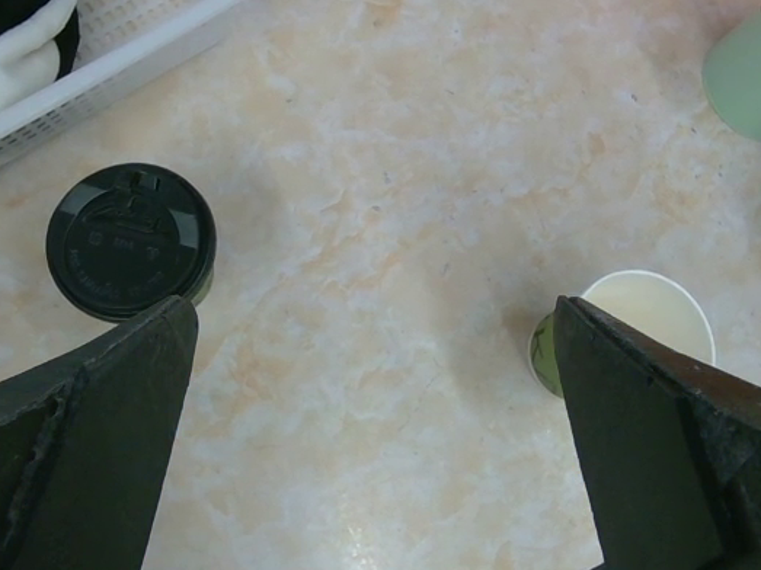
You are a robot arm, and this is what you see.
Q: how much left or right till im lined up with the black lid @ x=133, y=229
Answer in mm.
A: Left: 130 mm.
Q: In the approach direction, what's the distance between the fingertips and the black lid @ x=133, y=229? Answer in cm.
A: 13.7 cm.
